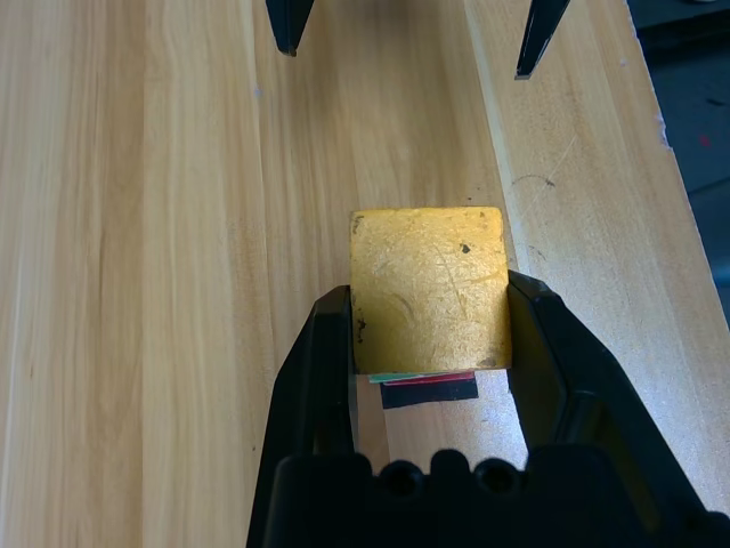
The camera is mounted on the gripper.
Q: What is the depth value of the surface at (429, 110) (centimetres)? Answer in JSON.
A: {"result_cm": 27}
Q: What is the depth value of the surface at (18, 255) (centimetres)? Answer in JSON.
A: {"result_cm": 29}
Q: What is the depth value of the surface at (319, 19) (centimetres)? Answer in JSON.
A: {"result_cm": 30}
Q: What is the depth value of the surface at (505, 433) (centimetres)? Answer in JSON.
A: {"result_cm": 22}
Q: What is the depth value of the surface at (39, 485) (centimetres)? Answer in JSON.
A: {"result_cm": 25}
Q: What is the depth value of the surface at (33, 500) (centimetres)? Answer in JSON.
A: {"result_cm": 25}
